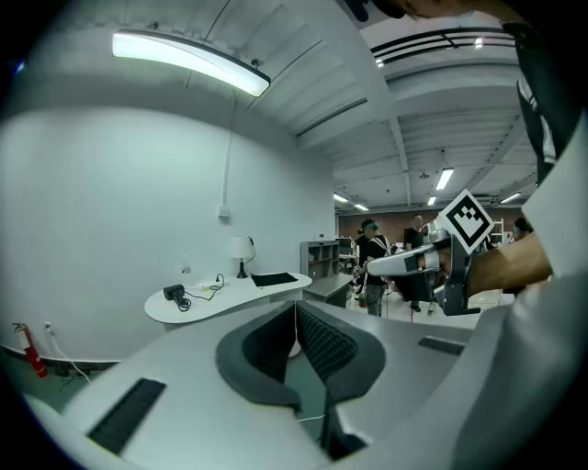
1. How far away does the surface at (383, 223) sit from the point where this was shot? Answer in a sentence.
Its depth is about 509.3 cm.
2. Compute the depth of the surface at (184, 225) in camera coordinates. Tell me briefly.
Approximately 89.9 cm.
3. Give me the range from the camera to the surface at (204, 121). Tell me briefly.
Around 92.1 cm.
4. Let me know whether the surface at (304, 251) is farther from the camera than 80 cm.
Yep
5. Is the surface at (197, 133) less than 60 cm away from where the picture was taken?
Nope
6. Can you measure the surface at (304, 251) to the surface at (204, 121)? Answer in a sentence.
I'd say 179.8 cm.
